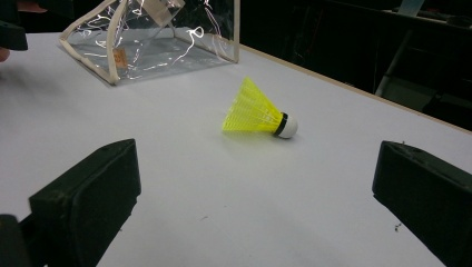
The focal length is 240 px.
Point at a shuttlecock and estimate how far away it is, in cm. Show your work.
Position in the image: (254, 116)
Opposite edges: (232, 102), (294, 133)
Size in the image = sqrt((294 - 232)**2 + (133 - 102)**2) = 69 px
Real size ~ 7.9 cm
Depth = focal length * real size / size in the image = 240 * 7.9 / 69 = 27.5 cm
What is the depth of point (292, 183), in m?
0.222
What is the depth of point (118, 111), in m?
0.284
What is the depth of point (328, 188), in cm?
22.2
